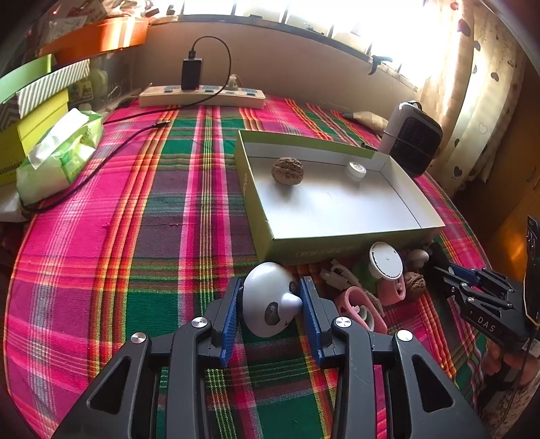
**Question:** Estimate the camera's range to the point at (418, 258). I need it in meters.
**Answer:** I'd say 0.174 metres.

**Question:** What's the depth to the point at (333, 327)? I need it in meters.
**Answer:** Approximately 0.074 metres.

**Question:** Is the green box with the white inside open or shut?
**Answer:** Open

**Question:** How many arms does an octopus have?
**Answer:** An octopus has eight arms.

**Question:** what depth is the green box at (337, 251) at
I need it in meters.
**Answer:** It's 0.149 metres away.

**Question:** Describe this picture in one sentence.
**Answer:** A gripper holds a white and grey rounded object over a table with a plaid cloth, next to a green box with a white inside and a cluster of small items.

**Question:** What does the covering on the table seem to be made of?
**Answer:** Woven fabric

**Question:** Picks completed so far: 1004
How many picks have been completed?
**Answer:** 1004 picks

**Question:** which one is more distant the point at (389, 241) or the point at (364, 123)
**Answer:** Looks like the point at (364, 123).

